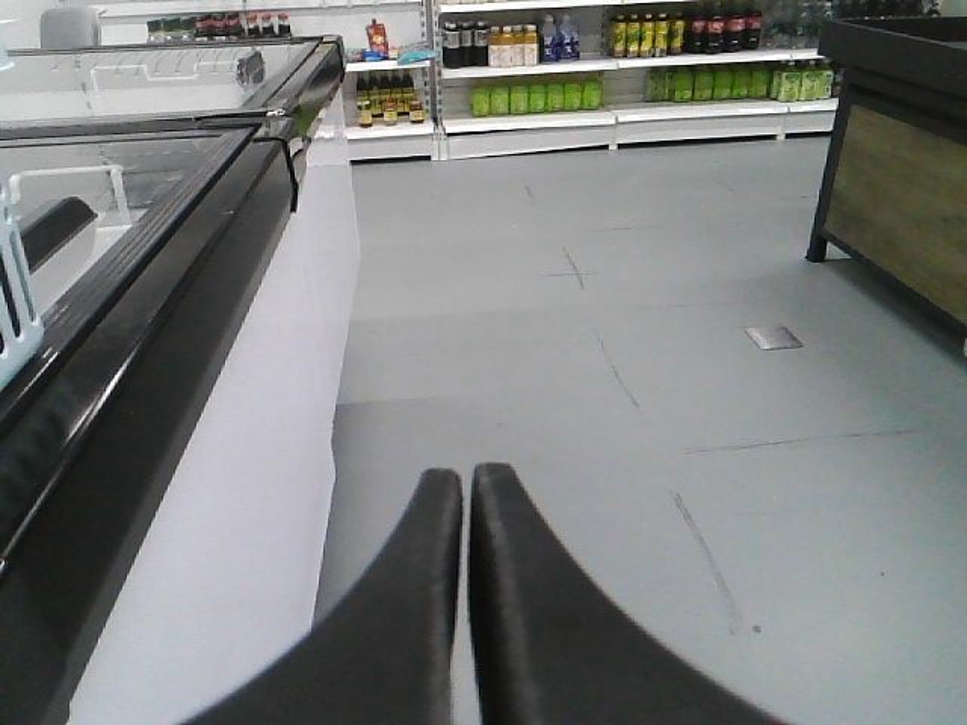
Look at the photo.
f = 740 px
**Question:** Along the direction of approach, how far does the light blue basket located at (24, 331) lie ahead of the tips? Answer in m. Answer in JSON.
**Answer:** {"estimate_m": 0.229}

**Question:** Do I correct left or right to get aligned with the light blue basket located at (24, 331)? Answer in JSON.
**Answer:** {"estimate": "left"}

